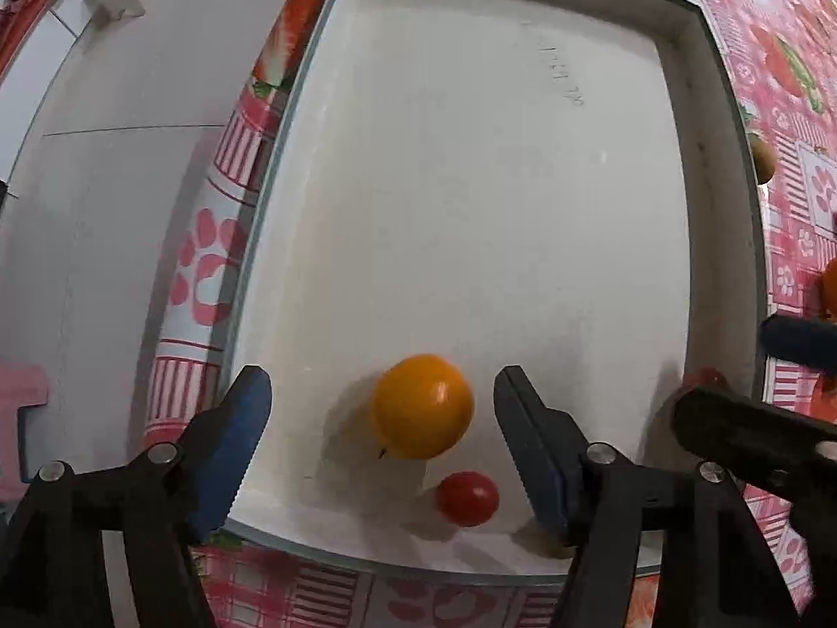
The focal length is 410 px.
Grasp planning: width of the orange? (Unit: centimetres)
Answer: 3.5 cm
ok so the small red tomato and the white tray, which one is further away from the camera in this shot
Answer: The white tray
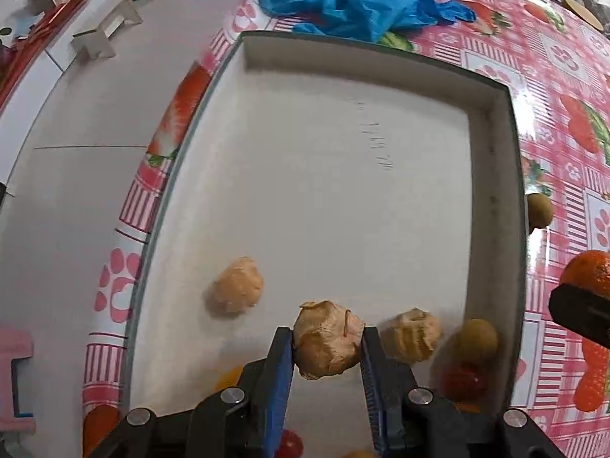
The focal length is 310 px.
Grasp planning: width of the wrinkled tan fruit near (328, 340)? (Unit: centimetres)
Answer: 2.5 cm
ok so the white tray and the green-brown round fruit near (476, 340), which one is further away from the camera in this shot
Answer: The white tray
